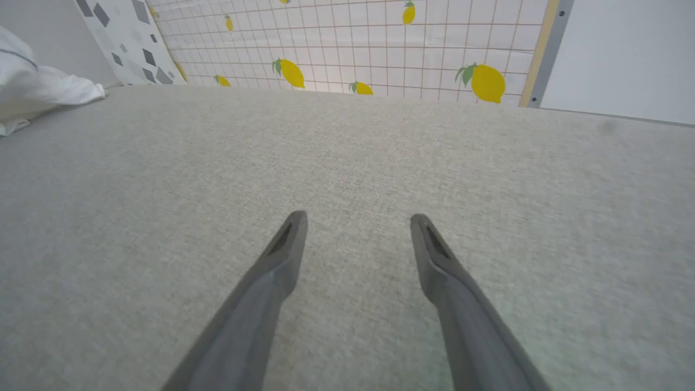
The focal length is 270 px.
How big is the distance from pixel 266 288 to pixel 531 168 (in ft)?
0.530

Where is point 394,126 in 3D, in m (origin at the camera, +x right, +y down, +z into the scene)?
(0.038, -0.055, 0.214)

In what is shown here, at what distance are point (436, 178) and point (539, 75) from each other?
81.8 cm

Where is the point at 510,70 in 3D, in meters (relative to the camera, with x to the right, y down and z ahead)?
(0.382, -0.292, 0.617)

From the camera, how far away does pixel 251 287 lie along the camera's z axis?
7.0cm

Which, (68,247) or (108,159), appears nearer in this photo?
(68,247)

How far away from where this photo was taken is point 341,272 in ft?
0.377

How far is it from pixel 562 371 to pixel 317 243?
0.329ft

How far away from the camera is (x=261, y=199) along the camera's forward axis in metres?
0.158

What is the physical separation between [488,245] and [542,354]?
4.5cm

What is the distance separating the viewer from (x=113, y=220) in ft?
0.521

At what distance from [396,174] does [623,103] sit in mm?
928

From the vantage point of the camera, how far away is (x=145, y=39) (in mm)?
1061

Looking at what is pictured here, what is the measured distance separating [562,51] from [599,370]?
34.91 inches

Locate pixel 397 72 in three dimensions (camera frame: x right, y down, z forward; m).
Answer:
(0.139, -0.340, 0.736)

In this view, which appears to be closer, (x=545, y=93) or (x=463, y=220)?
(x=463, y=220)

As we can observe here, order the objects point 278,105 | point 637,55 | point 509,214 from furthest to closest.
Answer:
point 637,55, point 278,105, point 509,214

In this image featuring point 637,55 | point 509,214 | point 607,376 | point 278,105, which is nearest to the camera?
point 607,376

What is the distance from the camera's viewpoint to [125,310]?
0.113 m

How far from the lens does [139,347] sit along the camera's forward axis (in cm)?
10.1

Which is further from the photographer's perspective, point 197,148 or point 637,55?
point 637,55

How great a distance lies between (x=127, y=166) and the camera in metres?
0.208

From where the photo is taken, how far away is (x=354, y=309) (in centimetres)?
10.2
